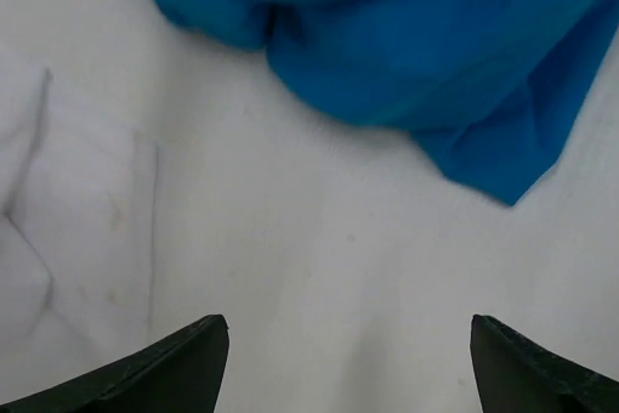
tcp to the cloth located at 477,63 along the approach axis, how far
approx. 8.8 cm
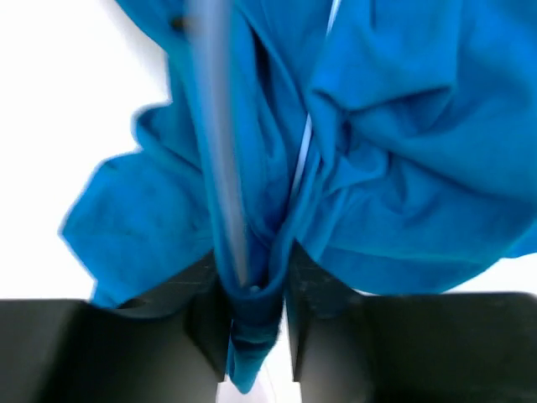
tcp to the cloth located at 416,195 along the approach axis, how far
approx. 1.9 cm
